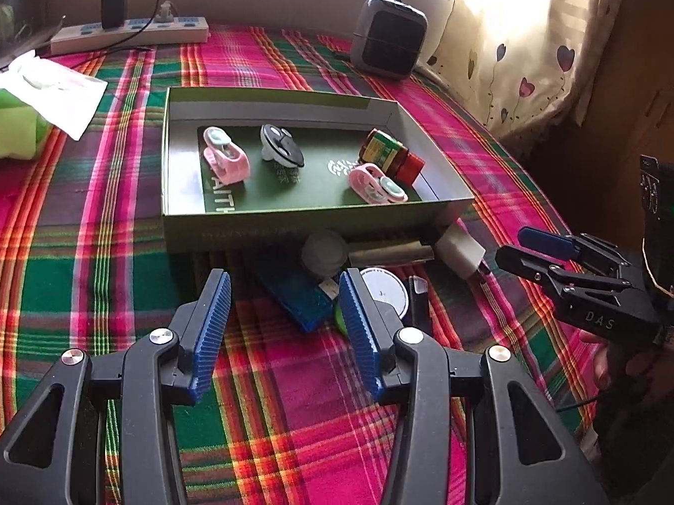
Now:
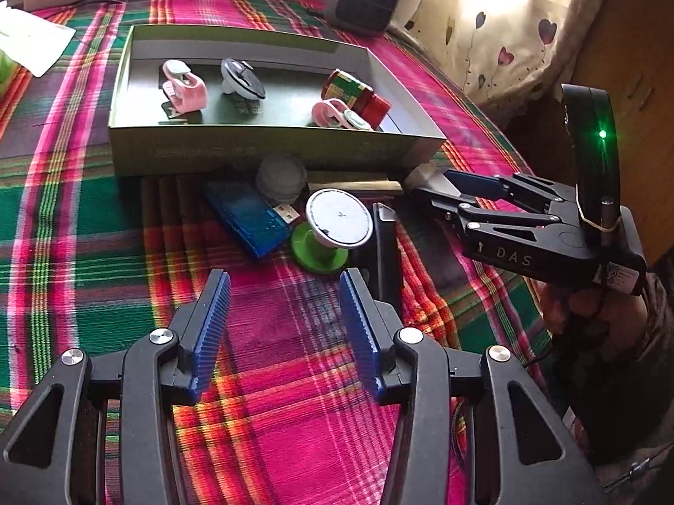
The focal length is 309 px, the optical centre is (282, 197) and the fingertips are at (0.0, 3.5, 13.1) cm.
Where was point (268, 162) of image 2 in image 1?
[311, 240]
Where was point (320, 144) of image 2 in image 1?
[359, 219]
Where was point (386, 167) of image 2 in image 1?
[418, 229]
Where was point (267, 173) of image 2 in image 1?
[311, 251]
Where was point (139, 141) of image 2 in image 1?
[192, 227]
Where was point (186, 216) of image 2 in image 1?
[238, 293]
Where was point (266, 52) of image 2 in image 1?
[301, 111]
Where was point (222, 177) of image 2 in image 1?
[269, 256]
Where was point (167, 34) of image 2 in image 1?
[204, 96]
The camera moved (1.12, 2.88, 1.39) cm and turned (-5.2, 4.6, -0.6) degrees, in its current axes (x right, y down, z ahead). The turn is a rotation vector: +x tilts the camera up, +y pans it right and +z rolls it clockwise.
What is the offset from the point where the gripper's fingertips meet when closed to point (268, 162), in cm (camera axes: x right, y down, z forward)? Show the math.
In image 1: (311, 240)
Lens distortion: small
Corrected for the turn = (311, 240) rotated by (5.2, -4.6, 0.6) degrees = (286, 212)
Parallax in y = 212 - 162 = 50 px
Pixels from centre = 212 - 197 = 15 px
Depth = (focal length * move down - pixels from centre * move ahead) / parallax = (309 * 2.88 - 15 * 1.39) / 50 = (889.92 - 20.85) / 50 = 869.07 / 50 = 17.4 cm
Right of the camera = (x - centre x) * depth / focal length = (268 - 282) * 17.4 / 309 = -0.8 cm
Down from the camera = (y - centre y) * depth / focal length = (162 - 197) * 17.4 / 309 = -2.0 cm
From the fingertips = (right, down, depth) - fingertips = (-0.8, -2.0, 17.4) - (0.0, 3.5, 13.1) = (-0.8, -5.5, 4.3) cm
If I closed now, would that point be between the fingertips? no
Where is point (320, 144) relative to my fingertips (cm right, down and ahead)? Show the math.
In image 1: (359, 219)
Lens distortion: small
Corrected for the turn = (359, 219) rotated by (5.2, -4.6, 0.6) degrees = (333, 191)
Parallax in y = 191 - 144 = 47 px
Pixels from centre = 191 - 197 = -6 px
Depth = (focal length * move down - pixels from centre * move ahead) / parallax = (309 * 2.88 - (-6) * 1.39) / 47 = (889.92 - (-8.34)) / 47 = 898.26 / 47 = 19.1 cm
Right of the camera = (x - centre x) * depth / focal length = (320 - 282) * 19.1 / 309 = 2.3 cm
Down from the camera = (y - centre y) * depth / focal length = (144 - 197) * 19.1 / 309 = -3.3 cm
From the fingertips = (right, down, depth) - fingertips = (2.3, -3.3, 19.1) - (0.0, 3.5, 13.1) = (2.3, -6.8, 6.0) cm
If I closed now, would that point be between the fingertips? no
